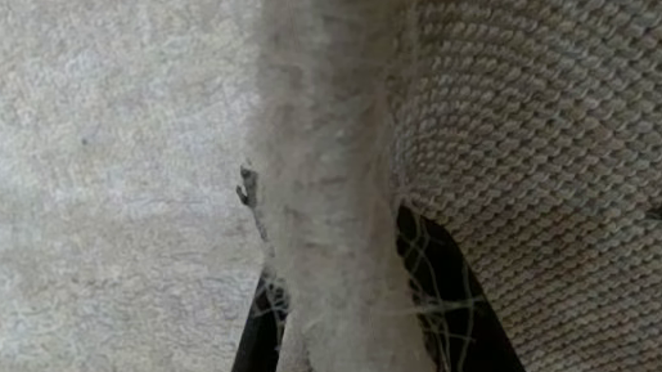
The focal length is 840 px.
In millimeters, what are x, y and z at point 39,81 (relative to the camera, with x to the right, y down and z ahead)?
(-107, -38, 310)

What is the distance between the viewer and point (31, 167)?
13.18 inches

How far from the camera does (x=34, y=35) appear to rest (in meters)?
0.30

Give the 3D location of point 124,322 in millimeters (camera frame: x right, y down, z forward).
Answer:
(-96, 63, 380)

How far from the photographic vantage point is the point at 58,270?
36.7 cm

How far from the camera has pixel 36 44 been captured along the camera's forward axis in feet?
0.98

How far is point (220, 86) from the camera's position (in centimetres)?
29.8

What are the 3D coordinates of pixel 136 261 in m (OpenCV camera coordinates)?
(-0.084, 0.033, 0.356)

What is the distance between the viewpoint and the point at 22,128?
0.32 metres

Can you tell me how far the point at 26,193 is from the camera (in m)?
0.34

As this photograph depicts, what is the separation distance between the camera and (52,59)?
0.30 metres

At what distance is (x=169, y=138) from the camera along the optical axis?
1.034 feet
